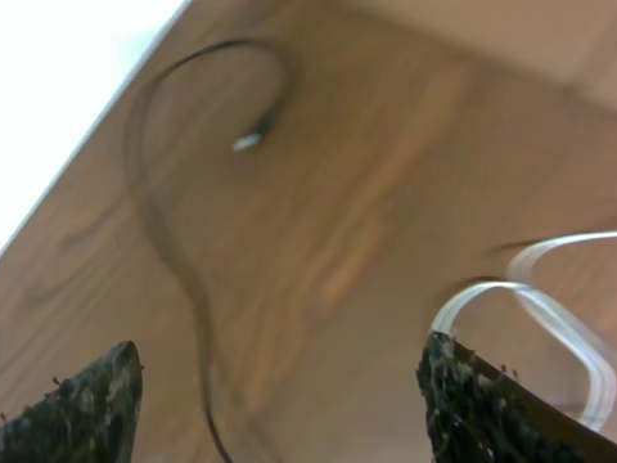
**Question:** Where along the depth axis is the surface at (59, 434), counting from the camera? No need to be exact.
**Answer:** The surface at (59, 434) appears at a camera distance of 2 inches.

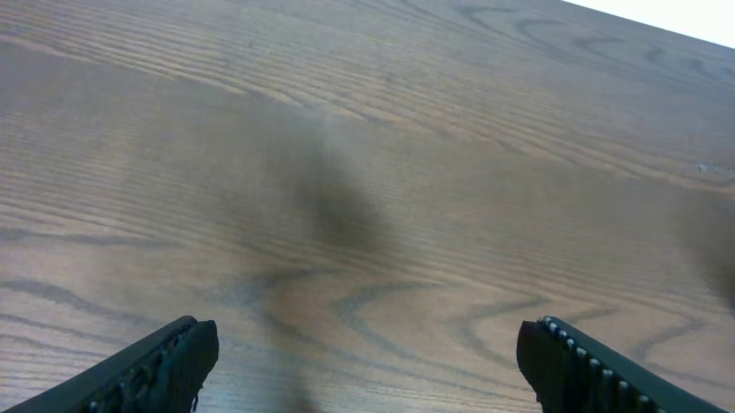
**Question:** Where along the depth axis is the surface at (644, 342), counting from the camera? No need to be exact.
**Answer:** The surface at (644, 342) appears at a camera distance of 15 inches.

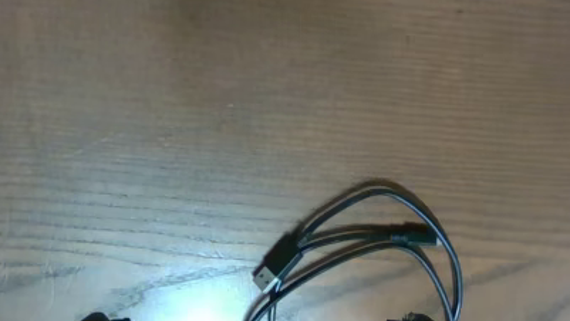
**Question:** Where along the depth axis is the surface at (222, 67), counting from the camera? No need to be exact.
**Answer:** The surface at (222, 67) appears at a camera distance of 11 inches.

